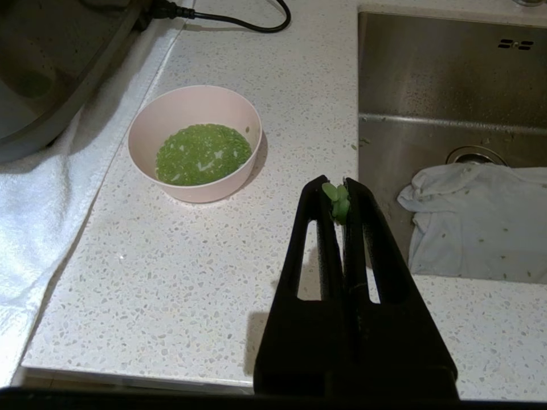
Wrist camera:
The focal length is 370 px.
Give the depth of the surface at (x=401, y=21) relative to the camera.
The camera is 19.8 in from the surface at (x=401, y=21).

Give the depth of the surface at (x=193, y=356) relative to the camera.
The camera is 11.1 in from the surface at (x=193, y=356).

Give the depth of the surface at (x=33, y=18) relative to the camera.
The camera is 11.0 in from the surface at (x=33, y=18).

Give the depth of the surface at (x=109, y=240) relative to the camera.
The camera is 13.1 in from the surface at (x=109, y=240).

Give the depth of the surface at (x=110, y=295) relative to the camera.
The camera is 12.1 in from the surface at (x=110, y=295).

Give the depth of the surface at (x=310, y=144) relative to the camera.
The camera is 14.5 in from the surface at (x=310, y=144).

